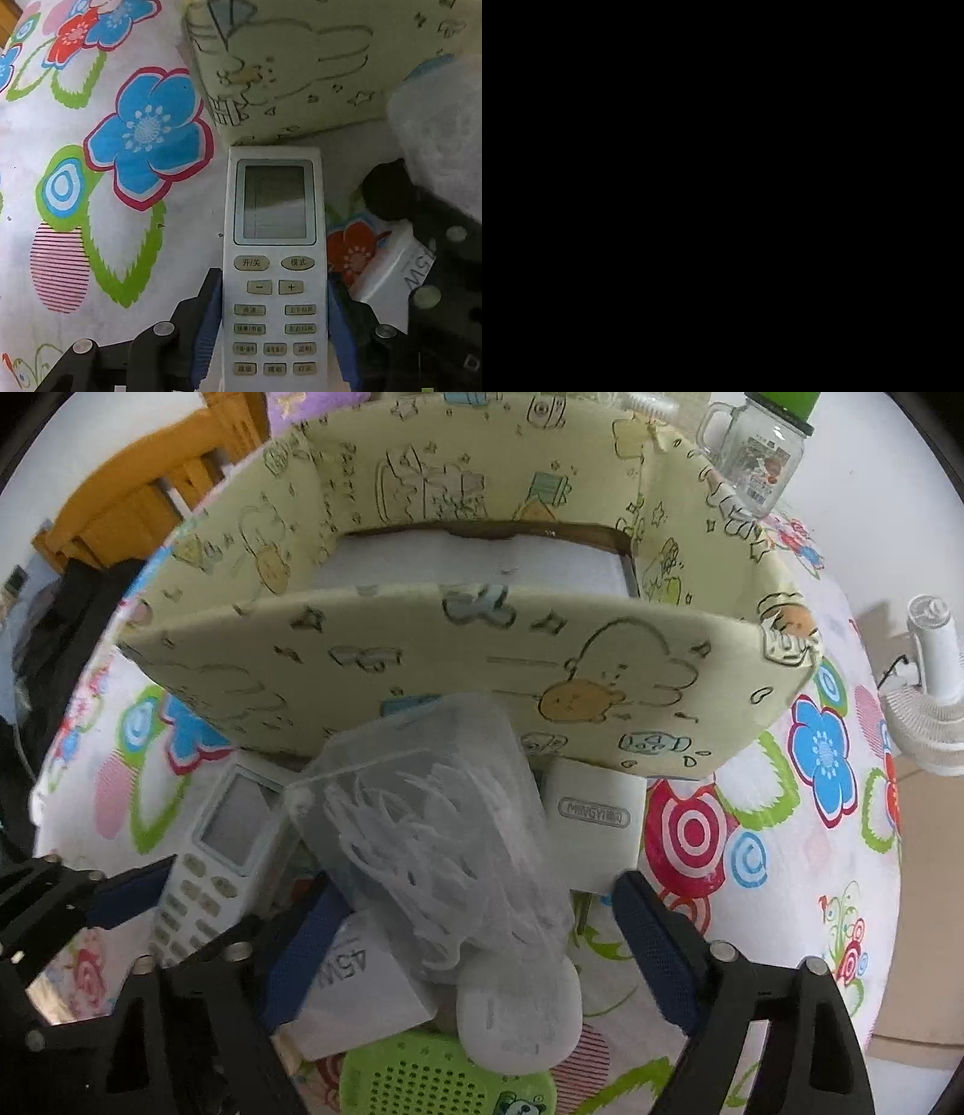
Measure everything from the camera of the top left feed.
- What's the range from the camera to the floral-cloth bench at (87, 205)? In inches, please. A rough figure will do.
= 6
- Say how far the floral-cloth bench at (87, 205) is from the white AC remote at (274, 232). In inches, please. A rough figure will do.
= 5
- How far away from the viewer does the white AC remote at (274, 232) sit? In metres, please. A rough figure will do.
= 0.11
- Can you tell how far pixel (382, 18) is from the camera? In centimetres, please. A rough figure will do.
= 6
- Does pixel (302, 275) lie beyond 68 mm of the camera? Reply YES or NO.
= YES.
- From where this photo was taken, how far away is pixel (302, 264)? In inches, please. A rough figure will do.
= 4
